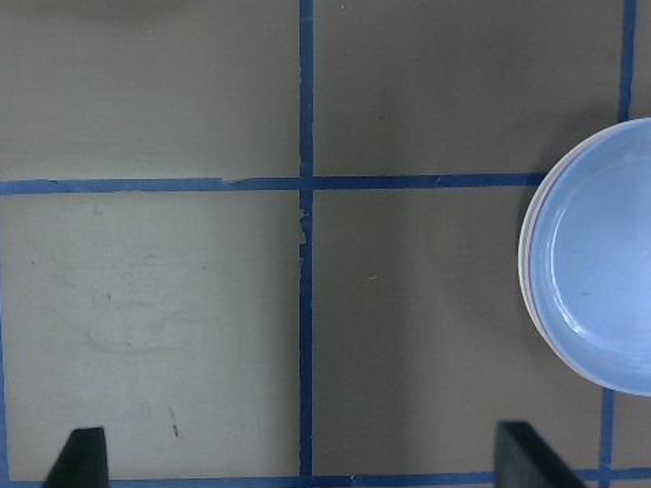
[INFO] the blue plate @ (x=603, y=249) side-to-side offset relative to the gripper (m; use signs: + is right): 0.257
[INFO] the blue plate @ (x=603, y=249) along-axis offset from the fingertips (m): 0.326
